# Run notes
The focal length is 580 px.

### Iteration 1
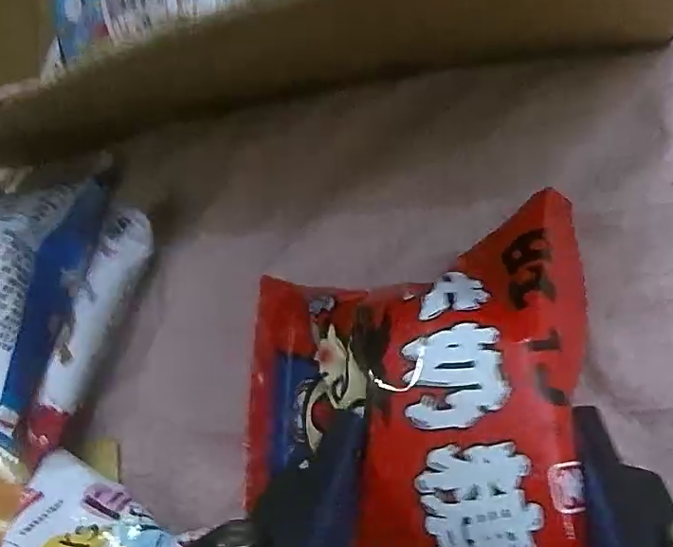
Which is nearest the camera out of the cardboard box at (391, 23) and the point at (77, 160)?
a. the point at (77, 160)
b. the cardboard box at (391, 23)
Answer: b
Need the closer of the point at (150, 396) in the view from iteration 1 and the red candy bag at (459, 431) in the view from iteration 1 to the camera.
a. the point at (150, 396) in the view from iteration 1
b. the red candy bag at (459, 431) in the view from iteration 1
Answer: b
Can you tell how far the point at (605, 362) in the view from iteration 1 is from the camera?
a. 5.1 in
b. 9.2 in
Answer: a

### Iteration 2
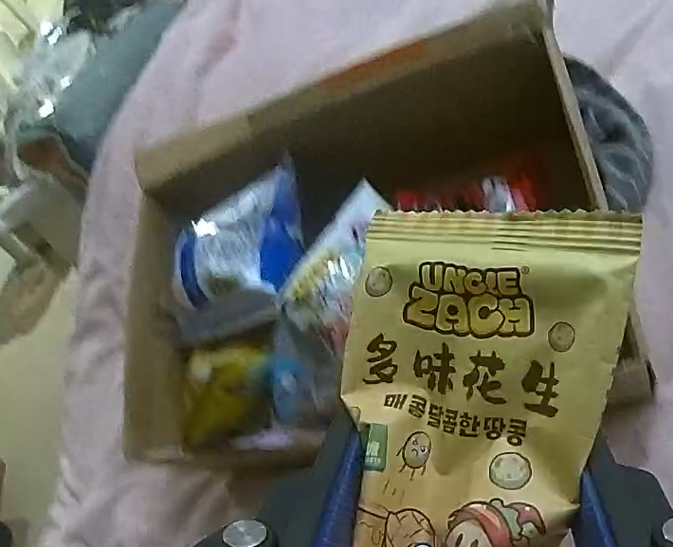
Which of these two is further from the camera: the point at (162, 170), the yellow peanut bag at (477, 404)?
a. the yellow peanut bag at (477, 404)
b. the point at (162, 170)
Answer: b
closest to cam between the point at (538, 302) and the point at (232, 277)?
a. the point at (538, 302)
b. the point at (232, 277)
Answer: a

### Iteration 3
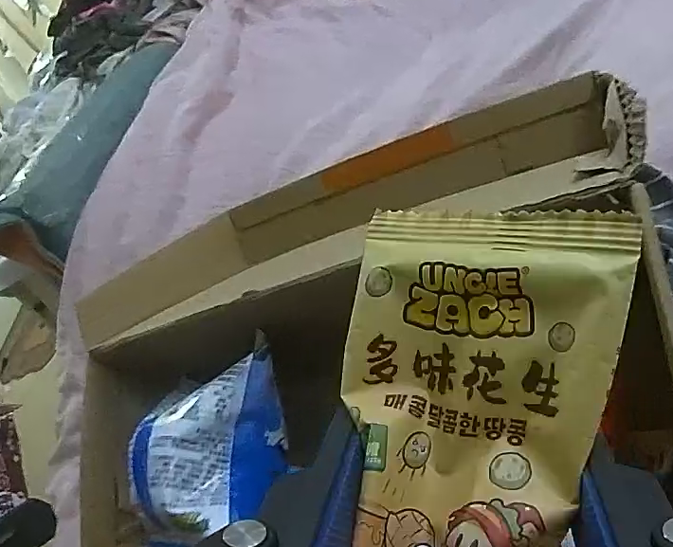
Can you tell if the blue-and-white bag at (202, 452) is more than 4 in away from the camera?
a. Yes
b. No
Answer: a
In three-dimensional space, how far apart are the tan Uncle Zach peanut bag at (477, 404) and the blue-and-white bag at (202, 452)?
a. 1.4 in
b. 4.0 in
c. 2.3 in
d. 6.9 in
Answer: d
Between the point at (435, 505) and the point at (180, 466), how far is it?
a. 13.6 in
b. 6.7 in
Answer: b
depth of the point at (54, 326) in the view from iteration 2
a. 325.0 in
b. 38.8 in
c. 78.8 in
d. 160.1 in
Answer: c

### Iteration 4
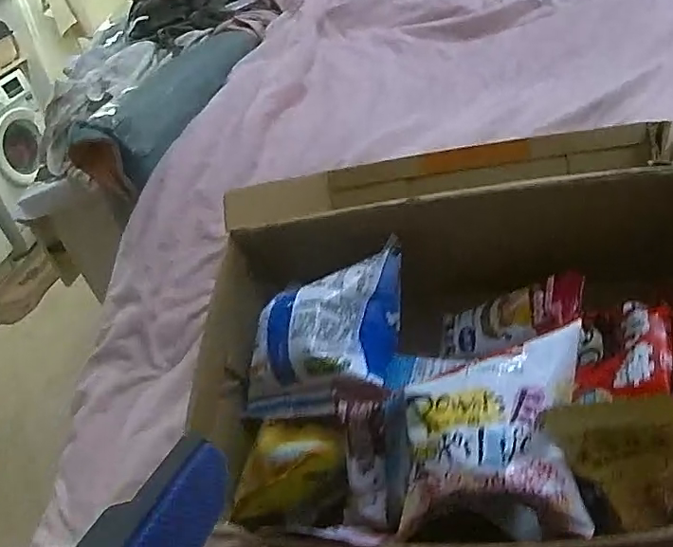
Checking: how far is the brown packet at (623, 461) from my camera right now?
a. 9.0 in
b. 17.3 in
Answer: a
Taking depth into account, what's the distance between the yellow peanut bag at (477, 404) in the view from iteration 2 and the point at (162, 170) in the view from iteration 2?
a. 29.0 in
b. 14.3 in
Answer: b
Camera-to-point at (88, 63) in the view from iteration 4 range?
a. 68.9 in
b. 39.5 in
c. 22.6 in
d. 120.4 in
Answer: b
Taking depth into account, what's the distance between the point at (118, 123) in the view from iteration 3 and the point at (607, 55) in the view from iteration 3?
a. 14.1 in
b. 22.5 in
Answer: b
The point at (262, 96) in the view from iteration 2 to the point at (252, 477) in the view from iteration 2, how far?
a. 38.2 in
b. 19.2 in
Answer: b
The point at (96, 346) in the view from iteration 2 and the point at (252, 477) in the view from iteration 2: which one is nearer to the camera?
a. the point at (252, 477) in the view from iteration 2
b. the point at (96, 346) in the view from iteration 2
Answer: a
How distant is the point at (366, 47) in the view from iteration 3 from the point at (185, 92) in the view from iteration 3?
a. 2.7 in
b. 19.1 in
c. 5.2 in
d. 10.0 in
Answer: d
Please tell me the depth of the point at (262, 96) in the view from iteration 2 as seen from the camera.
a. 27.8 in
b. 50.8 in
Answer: a
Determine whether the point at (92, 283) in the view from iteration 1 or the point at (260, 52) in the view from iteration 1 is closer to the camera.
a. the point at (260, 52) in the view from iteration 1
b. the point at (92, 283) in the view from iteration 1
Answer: a
